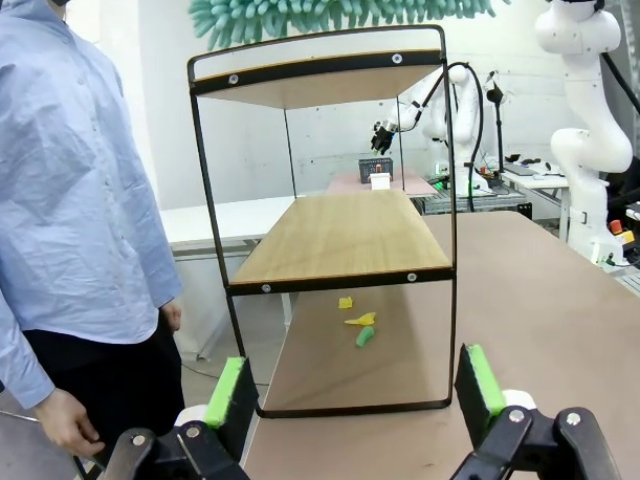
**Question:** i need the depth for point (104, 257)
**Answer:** About 47 centimeters.

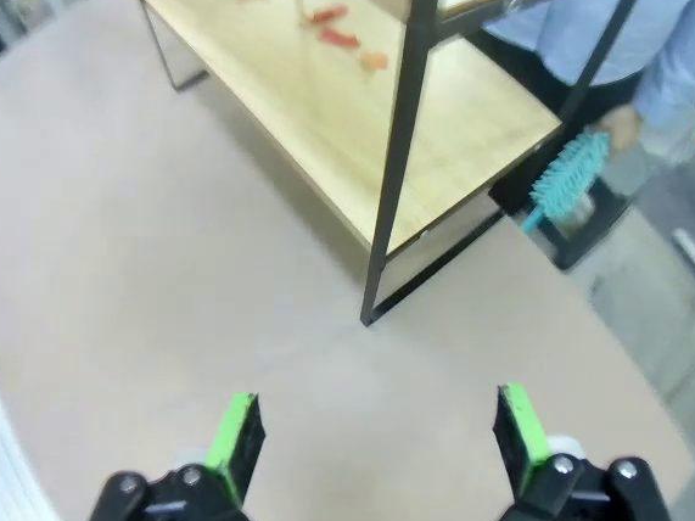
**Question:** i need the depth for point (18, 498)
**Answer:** About 40 centimeters.

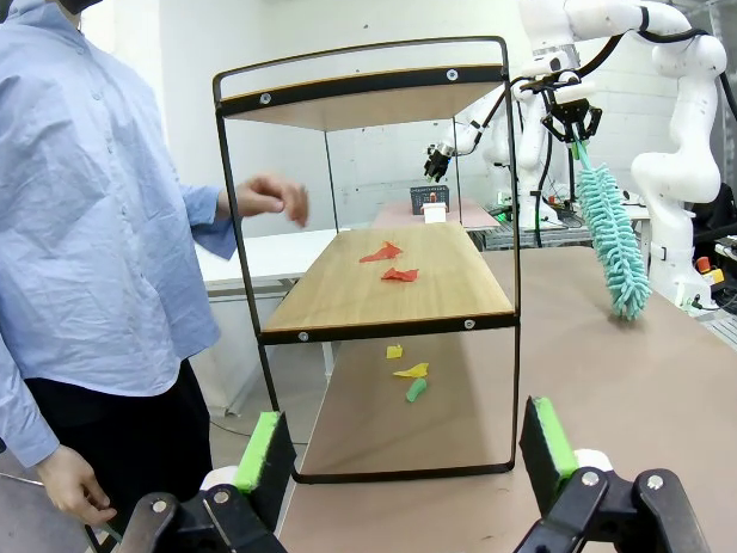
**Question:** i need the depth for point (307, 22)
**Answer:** About 305 centimeters.

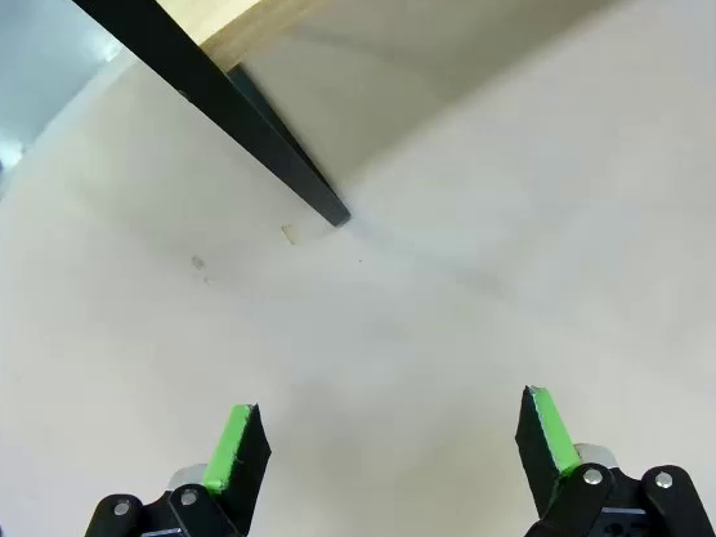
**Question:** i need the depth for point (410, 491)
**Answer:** About 23 centimeters.

